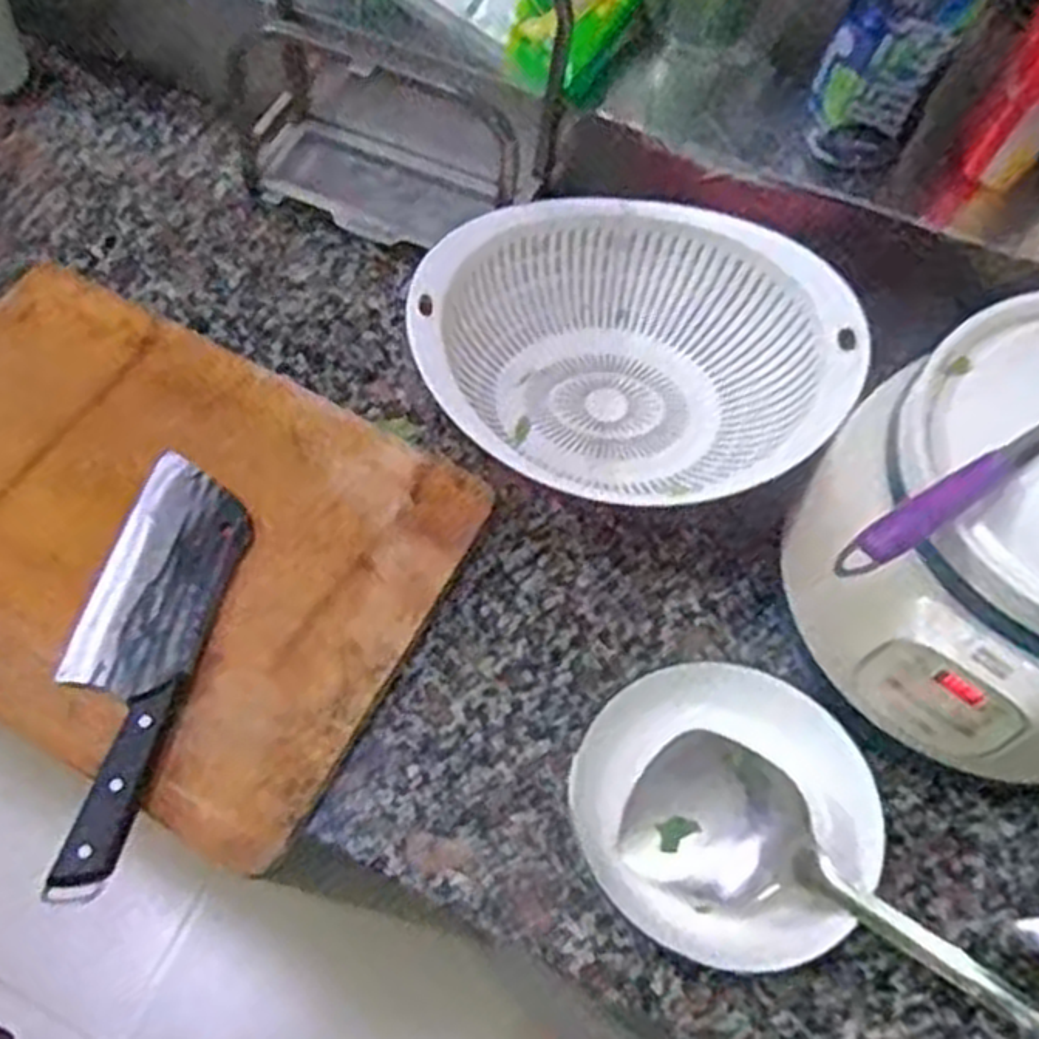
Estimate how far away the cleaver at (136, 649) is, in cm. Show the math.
Opposite edges: (216, 482), (43, 900)
Real span ≈ 28.1 cm
Span in pixels = √((216 - 43)² + (900 - 482)²) = 452 px
Focal length ≈ 1090 px
Distance = focal length · real span / span in pixels = 1090 · 28.1 / 452 = 67.8 cm
